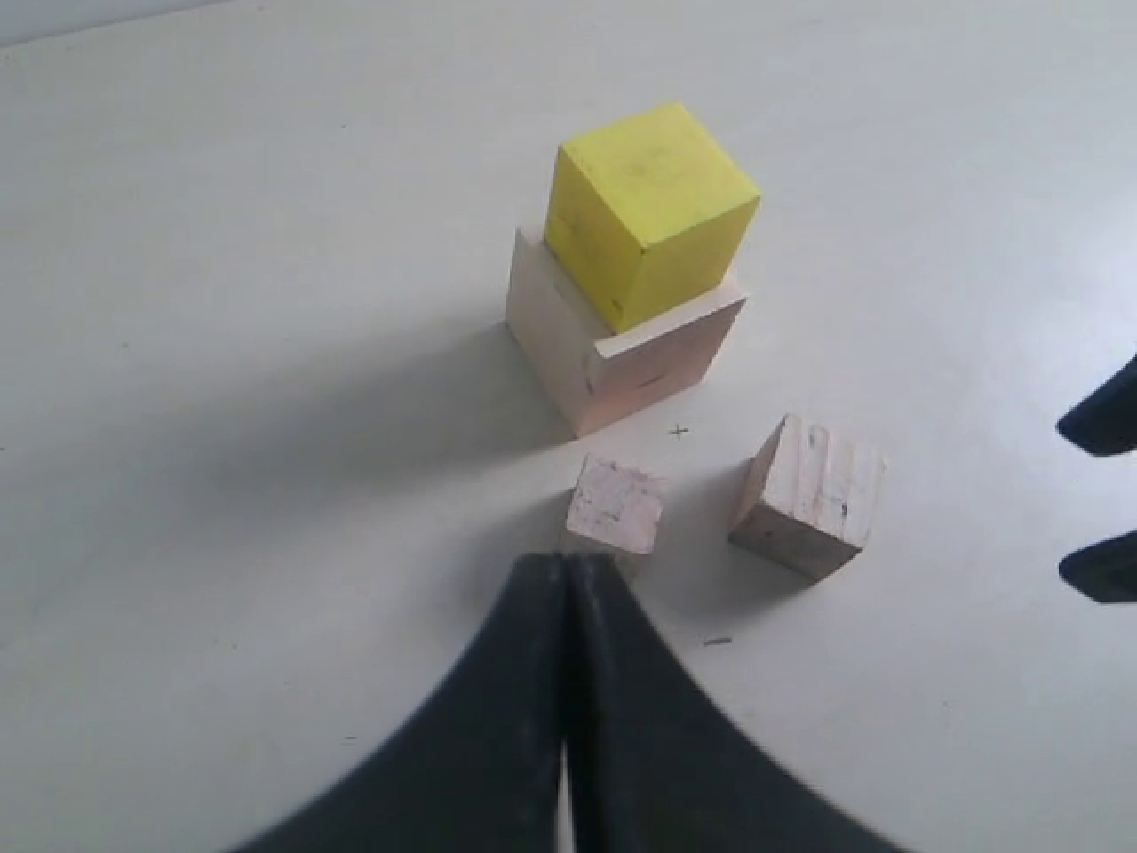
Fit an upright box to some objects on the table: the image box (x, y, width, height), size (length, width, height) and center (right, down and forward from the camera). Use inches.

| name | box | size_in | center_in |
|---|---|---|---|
| small wooden block | [730, 414, 157, 167] | [2.1, 2.1, 2.0] | [4.2, 1.4, 16.3] |
| beige wooden block | [506, 229, 240, 206] | [4.2, 2.4, 3.2] | [0.7, -1.3, 16.5] |

